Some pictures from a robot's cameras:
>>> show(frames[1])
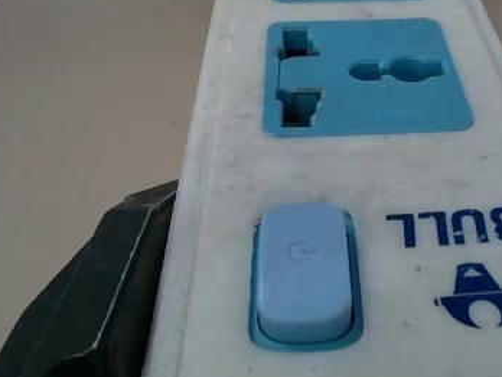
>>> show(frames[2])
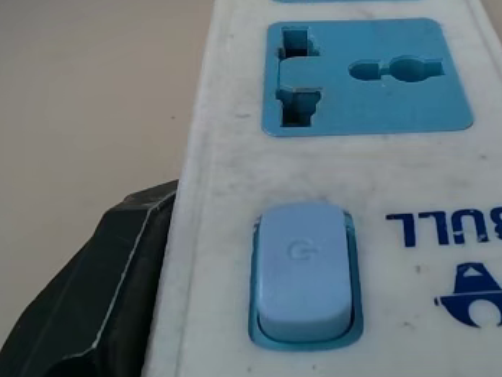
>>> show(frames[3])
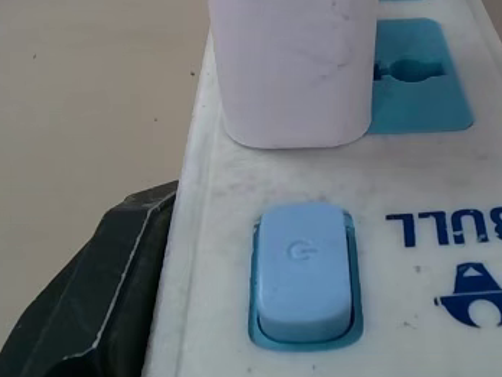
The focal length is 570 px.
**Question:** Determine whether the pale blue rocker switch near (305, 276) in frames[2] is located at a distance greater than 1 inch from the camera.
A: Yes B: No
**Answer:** A

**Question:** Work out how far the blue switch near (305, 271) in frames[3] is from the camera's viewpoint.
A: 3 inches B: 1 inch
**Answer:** A

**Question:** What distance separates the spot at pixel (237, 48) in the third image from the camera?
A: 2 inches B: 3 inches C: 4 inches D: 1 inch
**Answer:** B

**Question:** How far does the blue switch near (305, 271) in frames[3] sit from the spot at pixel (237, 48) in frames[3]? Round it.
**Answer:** 1 inch

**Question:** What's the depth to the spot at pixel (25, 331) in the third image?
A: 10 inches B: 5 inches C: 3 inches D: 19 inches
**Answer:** C

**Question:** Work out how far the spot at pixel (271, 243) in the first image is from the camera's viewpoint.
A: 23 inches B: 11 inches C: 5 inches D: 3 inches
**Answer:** D

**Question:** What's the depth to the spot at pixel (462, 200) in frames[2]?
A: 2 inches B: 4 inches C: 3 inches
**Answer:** C

